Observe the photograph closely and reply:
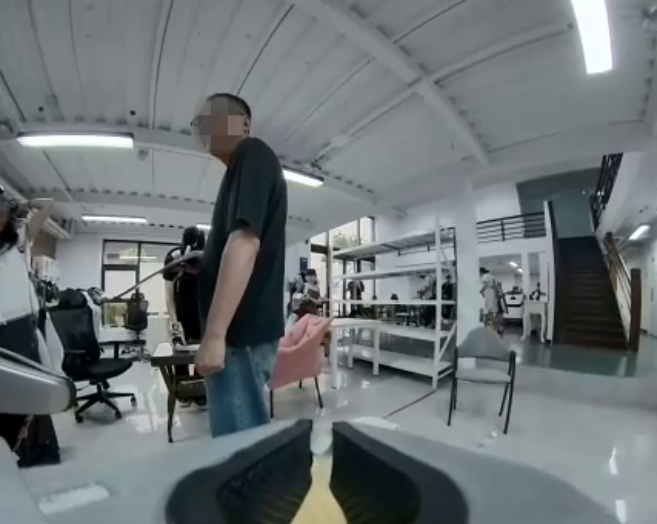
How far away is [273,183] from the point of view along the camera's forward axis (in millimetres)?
747

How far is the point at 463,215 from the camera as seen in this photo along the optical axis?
115.65 inches

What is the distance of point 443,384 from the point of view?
2425mm

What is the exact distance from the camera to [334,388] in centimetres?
246.2

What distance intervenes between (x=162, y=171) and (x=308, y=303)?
295.9 centimetres

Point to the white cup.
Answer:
(319, 438)

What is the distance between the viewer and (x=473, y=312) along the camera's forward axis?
2.623 meters

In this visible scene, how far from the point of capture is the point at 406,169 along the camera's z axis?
11.181 feet

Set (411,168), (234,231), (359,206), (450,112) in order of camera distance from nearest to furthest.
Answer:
1. (234,231)
2. (450,112)
3. (411,168)
4. (359,206)

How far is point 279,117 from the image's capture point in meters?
2.343

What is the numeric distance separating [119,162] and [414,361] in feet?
16.392

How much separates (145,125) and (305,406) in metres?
3.461

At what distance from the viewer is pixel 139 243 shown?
15.145 feet

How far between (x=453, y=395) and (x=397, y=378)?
116.4 cm

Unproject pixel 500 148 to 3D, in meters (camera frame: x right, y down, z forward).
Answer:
(2.177, -1.535, 2.576)

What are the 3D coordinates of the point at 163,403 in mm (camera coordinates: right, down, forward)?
(-1674, 1363, 1744)

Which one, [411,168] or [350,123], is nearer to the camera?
[350,123]

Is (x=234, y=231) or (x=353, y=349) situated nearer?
(x=234, y=231)
